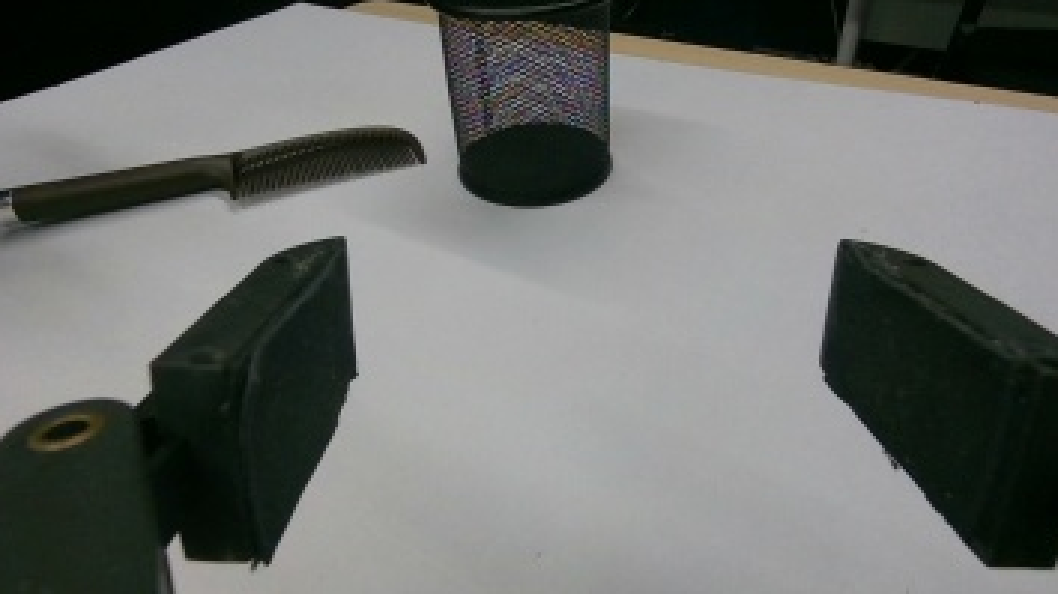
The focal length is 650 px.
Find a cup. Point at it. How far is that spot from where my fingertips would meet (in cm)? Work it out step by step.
Where the fingertips would meet: pixel (582, 272), depth: about 11.2 cm
Cup: pixel (524, 10), depth: about 26.7 cm
Ahead = object depth - fingertip depth = 26.7 - 11.2 = 15.5 cm
Right of the fingertips: about -1.1 cm
Down from the fingertips: about -9.9 cm
Distance = sqrt(ahead^2 + right^2 + down^2) = sqrt(15.5^2 + (-1.1)^2 + (-9.9)^2) = 18.4 cm
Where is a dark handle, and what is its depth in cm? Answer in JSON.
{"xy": [121, 189], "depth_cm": 34.0}
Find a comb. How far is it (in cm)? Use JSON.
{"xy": [333, 156], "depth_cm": 37.1}
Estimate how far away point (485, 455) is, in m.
0.208
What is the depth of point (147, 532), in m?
0.049
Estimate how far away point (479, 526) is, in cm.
18.8
